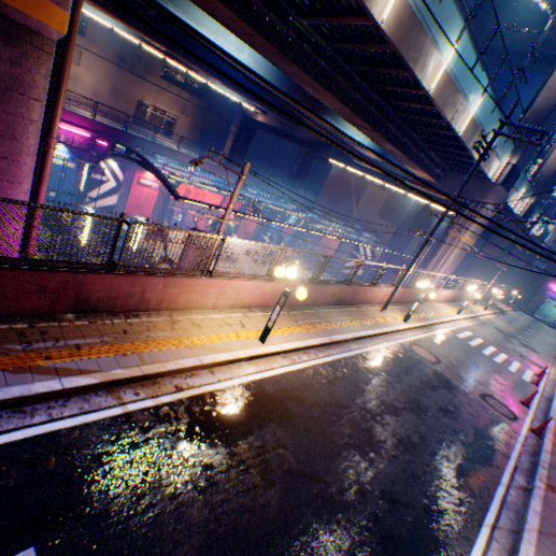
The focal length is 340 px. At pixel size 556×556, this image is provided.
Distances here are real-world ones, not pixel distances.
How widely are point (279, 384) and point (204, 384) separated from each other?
6.62 ft

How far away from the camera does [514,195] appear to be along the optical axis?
33.5m

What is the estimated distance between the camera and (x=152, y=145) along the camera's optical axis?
96.7 feet

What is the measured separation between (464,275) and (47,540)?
4292 centimetres

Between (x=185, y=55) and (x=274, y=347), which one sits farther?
(x=185, y=55)

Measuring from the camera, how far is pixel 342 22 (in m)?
12.3

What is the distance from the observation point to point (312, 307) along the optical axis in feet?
44.6

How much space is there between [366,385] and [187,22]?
1709 cm

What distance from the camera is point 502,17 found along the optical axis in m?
36.8

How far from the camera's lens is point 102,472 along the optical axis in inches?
180

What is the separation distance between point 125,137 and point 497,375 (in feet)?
98.4

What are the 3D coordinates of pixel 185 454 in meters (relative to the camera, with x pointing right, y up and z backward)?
(-1.52, -2.89, -5.42)

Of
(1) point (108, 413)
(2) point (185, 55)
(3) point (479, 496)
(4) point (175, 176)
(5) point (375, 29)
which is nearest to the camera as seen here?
(1) point (108, 413)

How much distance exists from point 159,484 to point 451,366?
14.1 m

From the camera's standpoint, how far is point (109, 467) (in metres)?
4.67

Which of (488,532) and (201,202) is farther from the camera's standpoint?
(201,202)

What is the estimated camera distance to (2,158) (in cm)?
616

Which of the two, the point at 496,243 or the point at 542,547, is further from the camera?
the point at 496,243

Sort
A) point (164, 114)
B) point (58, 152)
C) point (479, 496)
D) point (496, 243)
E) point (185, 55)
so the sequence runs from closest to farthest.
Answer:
point (479, 496) < point (58, 152) < point (185, 55) < point (496, 243) < point (164, 114)

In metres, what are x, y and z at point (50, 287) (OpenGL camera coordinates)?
(-4.31, -0.19, -6.27)

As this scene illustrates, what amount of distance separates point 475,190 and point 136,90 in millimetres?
42099

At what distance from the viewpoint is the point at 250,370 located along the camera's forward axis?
27.2ft

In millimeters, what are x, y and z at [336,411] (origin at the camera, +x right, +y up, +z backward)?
(1409, -3299, -8410)
